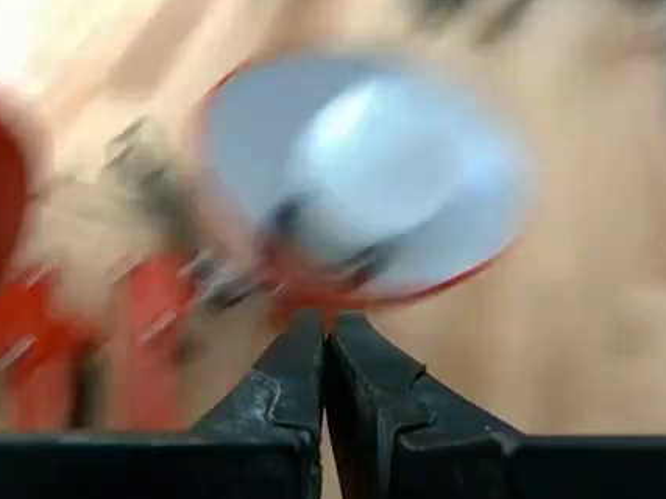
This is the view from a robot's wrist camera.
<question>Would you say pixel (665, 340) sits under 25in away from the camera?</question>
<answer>yes</answer>
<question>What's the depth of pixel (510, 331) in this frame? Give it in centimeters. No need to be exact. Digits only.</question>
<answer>31</answer>
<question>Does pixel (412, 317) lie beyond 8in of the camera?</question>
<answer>yes</answer>
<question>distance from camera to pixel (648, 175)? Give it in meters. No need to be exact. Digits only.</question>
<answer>0.40</answer>
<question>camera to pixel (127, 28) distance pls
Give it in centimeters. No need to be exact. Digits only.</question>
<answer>42</answer>
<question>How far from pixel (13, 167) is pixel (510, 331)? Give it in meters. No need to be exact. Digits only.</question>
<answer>0.29</answer>
